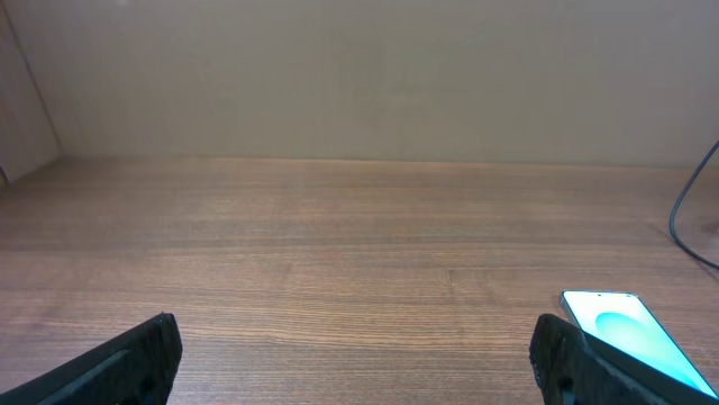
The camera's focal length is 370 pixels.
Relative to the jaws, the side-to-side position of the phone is 22.2 centimeters to the right.
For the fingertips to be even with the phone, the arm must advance 17.4 centimeters.
